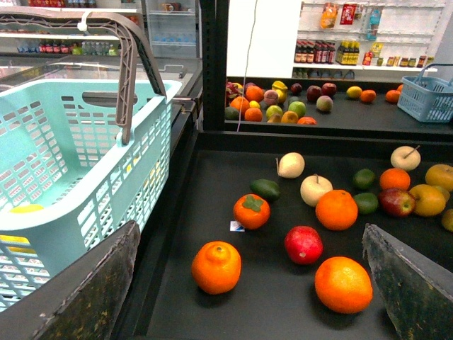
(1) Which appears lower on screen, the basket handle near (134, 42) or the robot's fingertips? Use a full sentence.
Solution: In the image, the robot's fingertips appear lower than the basket handle near (134, 42).
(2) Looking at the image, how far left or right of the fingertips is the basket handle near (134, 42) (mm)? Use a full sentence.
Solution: To be in line with the basket handle near (134, 42), the fingertips should slide 103 millimeters left.
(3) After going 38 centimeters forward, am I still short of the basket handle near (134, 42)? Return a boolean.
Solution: False
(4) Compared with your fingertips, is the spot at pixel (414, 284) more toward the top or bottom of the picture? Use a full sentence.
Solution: The spot at pixel (414, 284) is nearer the bottom of the picture than the fingertips.
